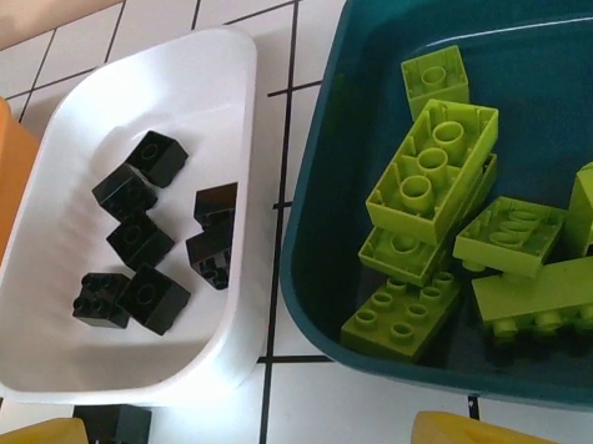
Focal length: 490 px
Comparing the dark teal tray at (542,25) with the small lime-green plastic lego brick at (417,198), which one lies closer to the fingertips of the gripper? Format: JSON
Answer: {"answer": "small lime-green plastic lego brick"}
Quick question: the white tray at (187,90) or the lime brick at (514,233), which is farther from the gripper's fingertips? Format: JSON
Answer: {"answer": "white tray"}
